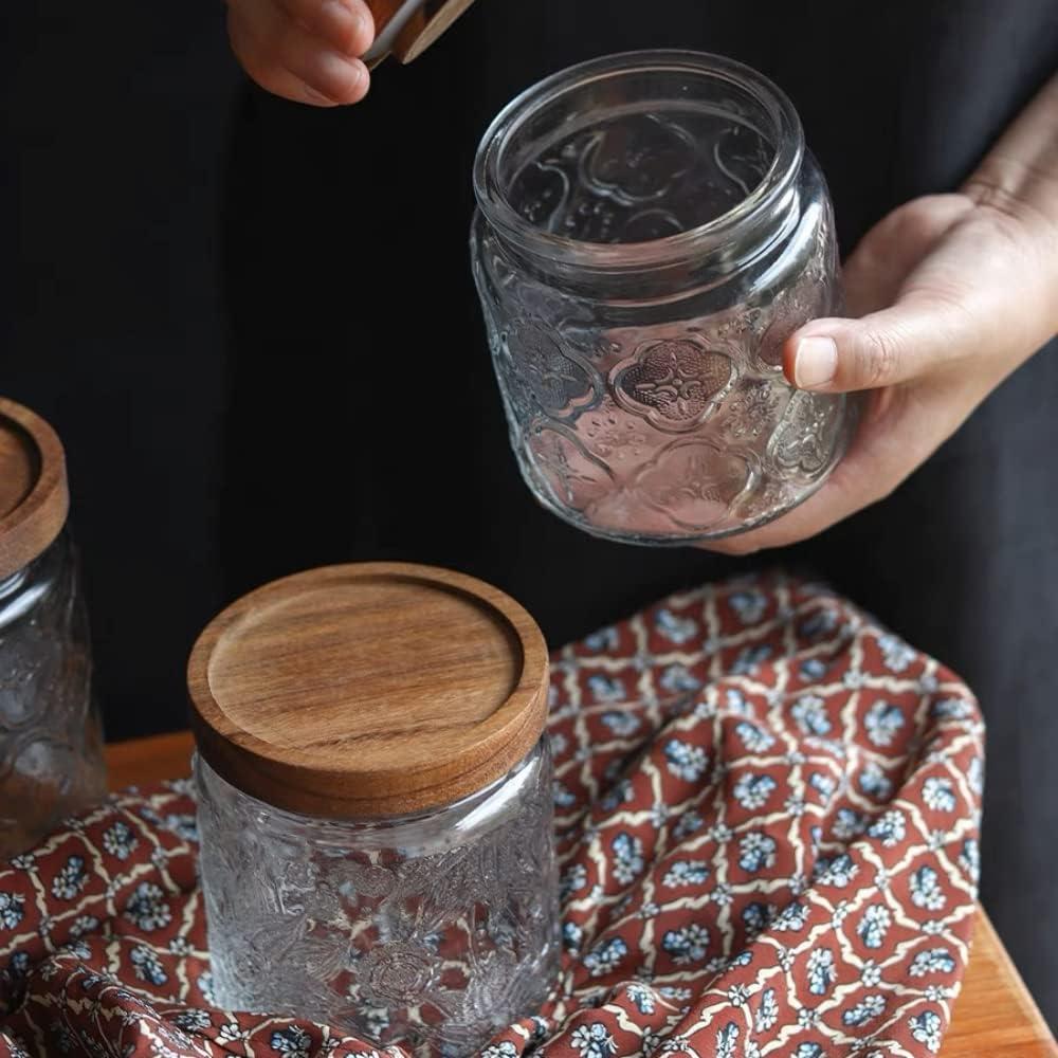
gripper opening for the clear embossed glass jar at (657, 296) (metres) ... 0.097
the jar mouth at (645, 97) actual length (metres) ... 0.091
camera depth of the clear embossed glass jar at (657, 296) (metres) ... 0.702
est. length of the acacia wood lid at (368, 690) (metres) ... 0.095
